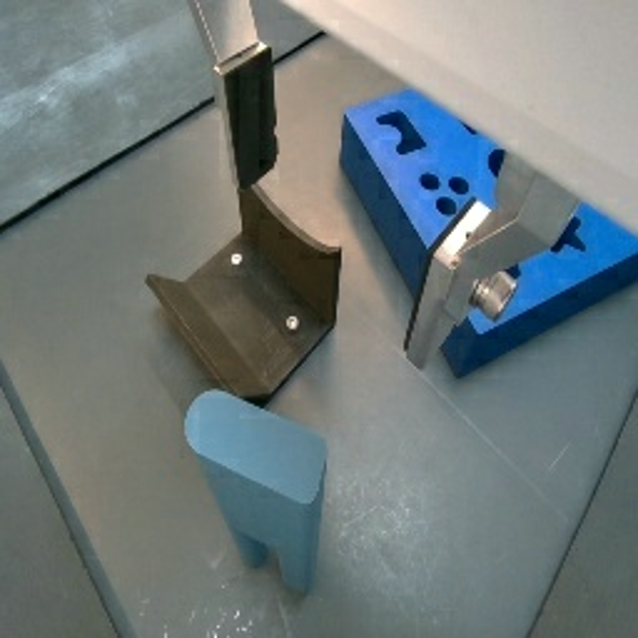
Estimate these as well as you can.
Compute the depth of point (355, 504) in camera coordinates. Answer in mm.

roughly 276 mm

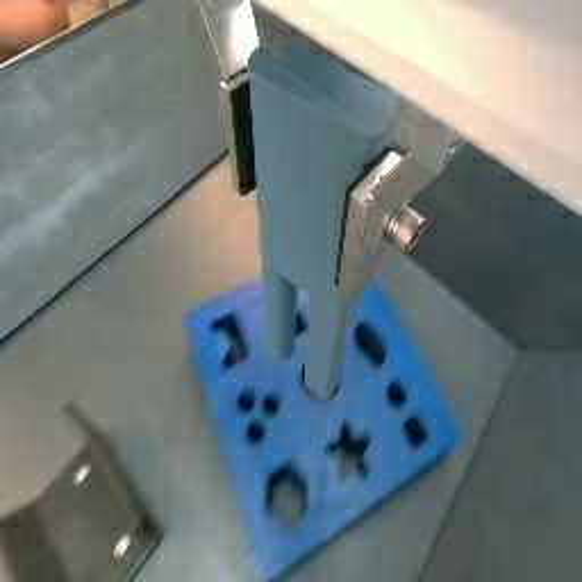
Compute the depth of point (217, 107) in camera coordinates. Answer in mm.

roughly 603 mm

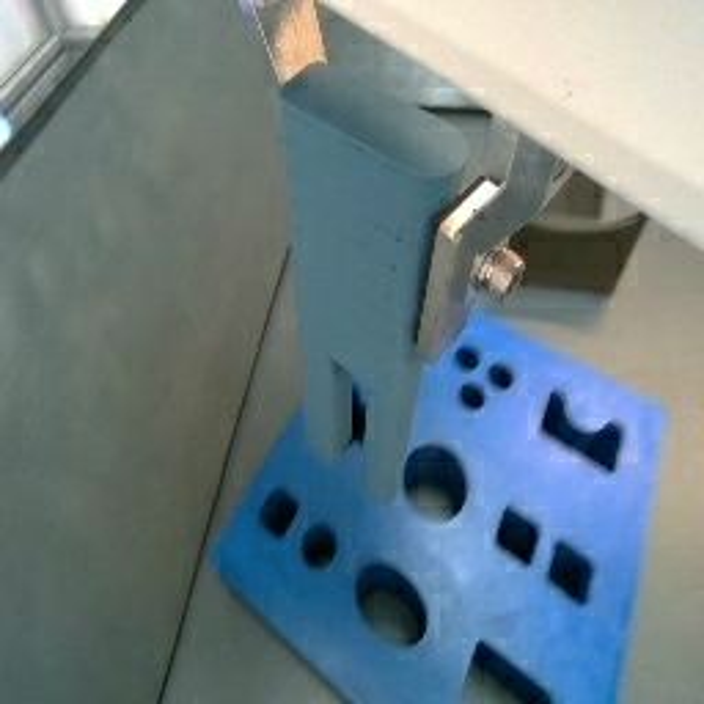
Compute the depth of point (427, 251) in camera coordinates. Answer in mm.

roughly 117 mm

